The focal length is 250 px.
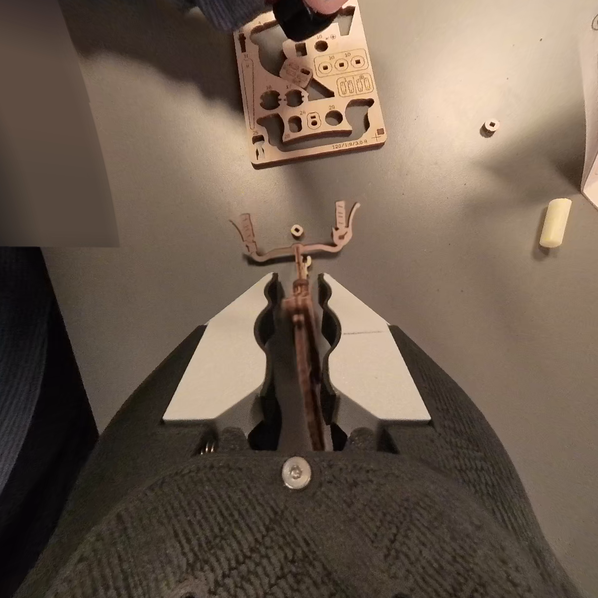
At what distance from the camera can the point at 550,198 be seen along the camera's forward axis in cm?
15.6

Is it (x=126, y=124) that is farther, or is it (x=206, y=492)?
(x=126, y=124)

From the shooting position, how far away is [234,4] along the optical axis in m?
0.148

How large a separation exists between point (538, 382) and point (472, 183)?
125 millimetres

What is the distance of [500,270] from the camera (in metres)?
0.152

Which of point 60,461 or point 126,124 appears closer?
point 126,124

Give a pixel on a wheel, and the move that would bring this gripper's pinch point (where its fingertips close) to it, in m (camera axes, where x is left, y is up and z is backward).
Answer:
(307, 372), offset (-0.005, -0.054, 0.015)

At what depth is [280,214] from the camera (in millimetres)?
163

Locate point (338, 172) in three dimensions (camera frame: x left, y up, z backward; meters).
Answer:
(-0.026, 0.083, -0.165)

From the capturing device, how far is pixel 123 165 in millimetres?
173

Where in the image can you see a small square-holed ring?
(296, 230)

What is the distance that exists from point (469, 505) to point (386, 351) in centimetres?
4.3

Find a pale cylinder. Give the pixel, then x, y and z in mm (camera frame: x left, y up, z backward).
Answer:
(555, 222), at (-150, 45, -147)

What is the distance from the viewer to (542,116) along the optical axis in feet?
0.535

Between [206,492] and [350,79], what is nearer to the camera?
[206,492]

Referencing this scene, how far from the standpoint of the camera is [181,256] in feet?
0.533

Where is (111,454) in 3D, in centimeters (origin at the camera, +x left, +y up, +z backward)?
(4.3, -3.5, -5.7)

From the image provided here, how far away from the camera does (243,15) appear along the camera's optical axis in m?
0.155

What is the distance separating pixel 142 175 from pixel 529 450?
28.9cm

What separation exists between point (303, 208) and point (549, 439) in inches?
7.59

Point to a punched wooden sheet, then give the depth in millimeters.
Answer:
(323, 135), 168 millimeters
